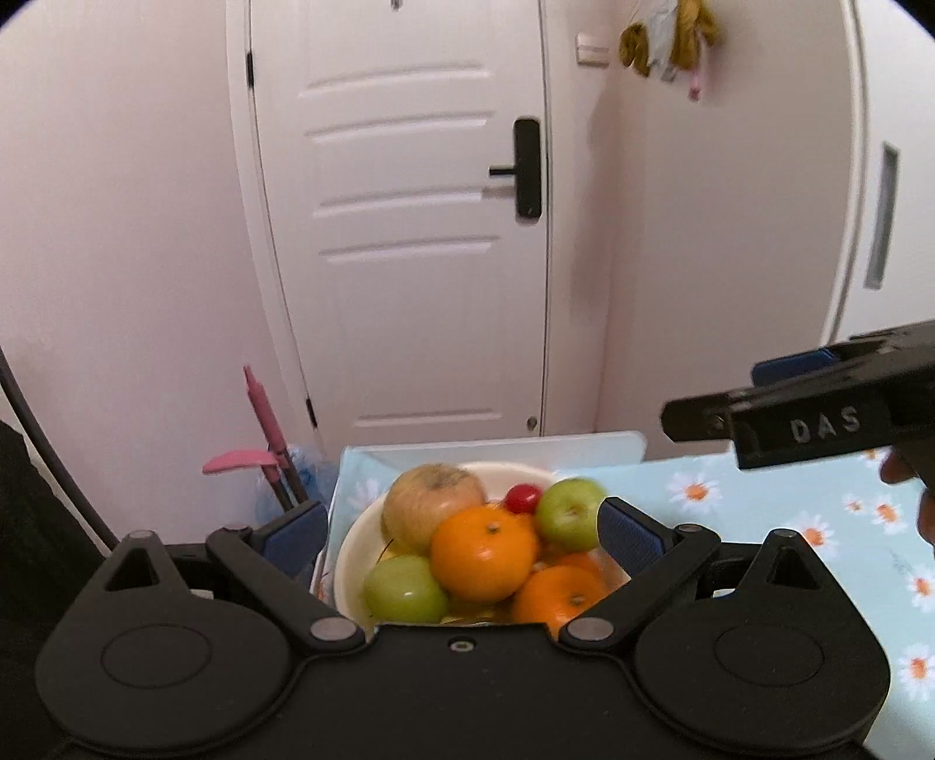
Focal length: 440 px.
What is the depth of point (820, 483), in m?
0.342
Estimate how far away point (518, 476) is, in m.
0.352
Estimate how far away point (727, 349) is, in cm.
64.1
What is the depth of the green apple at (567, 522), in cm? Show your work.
Physical size: about 4.8 cm
Edges: (563, 548), (575, 477)
Size in the image = sqrt((575 - 563)^2 + (548 - 477)^2) = 72 px
Depth = focal length * physical size / size in the image = 440 * 4.8 / 72 = 29.3 cm
